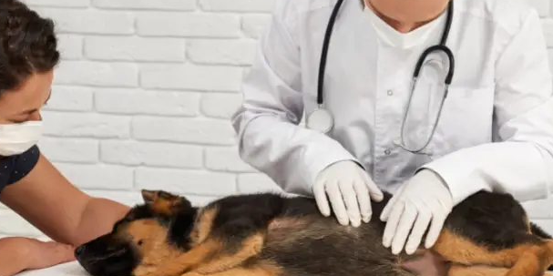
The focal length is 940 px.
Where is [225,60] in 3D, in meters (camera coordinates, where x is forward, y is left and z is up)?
(3.26, 0.18, 0.27)

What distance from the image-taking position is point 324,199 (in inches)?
71.9

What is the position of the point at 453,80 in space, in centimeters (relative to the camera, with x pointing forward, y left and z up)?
(198, -37, 12)

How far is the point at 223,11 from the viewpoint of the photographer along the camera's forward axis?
324 centimetres

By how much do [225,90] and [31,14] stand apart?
1.44m

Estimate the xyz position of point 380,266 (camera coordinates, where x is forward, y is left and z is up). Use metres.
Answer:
(1.81, -0.20, -0.24)

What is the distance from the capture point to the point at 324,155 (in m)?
1.88

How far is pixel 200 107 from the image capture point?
130 inches

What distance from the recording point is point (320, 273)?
1.82 metres

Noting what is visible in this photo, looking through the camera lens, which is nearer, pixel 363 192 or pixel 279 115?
pixel 363 192

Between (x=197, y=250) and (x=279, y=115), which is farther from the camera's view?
(x=279, y=115)

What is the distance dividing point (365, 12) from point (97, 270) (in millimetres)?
748

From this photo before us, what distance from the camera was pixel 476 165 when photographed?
1.81 meters

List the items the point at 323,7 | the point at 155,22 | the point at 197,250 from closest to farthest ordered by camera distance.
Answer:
1. the point at 197,250
2. the point at 323,7
3. the point at 155,22

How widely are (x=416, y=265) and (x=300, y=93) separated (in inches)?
21.2

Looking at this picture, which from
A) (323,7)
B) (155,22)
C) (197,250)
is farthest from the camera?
(155,22)

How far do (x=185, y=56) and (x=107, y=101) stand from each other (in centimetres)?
34

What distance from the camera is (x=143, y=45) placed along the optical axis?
331cm

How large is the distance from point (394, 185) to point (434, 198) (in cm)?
30

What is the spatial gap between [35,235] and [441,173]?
7.33ft

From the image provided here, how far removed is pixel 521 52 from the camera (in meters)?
1.95

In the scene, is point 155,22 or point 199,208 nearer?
point 199,208

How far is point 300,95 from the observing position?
2176 mm
